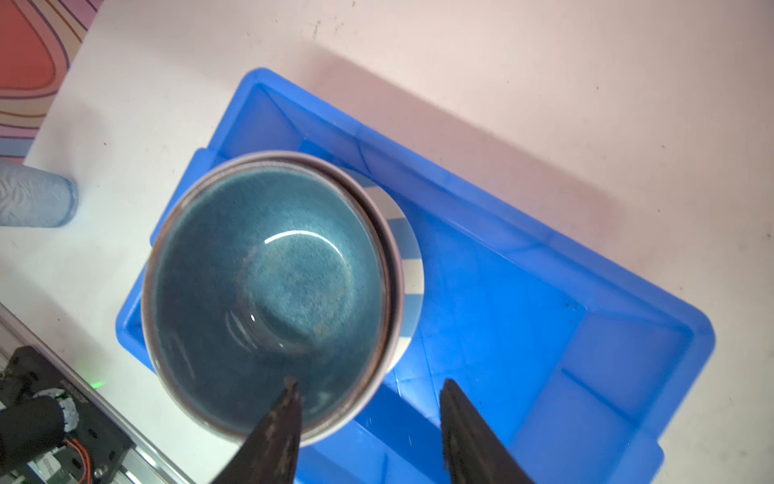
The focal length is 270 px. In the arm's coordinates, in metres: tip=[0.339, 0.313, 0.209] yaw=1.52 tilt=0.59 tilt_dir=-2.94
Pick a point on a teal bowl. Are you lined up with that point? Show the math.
Teal bowl: pixel (268, 272)
Going straight down, the gripper lands at: (383, 355)
Gap right in the picture ~ -0.092 m
Gap up in the picture ~ 0.039 m
Picture right, in the arm's axes = (cos(yaw), sin(yaw)) = (cos(1.52), sin(1.52)) = (0.051, 0.999)
Picture up, in the arm's axes = (-sin(yaw), cos(yaw)) = (-0.999, 0.051)
Move = gap right * picture right + gap up * picture up = -0.092 * (0.051, 0.999) + 0.039 * (-0.999, 0.051) = (-0.044, -0.090) m
New position = tip + move = (0.339, 0.313) + (-0.044, -0.090) = (0.295, 0.223) m
Length of the move = sqrt((-0.044)**2 + (-0.090)**2) = 0.100 m
Lined up (within 0.02 m)? 0.100 >= 0.02, so no
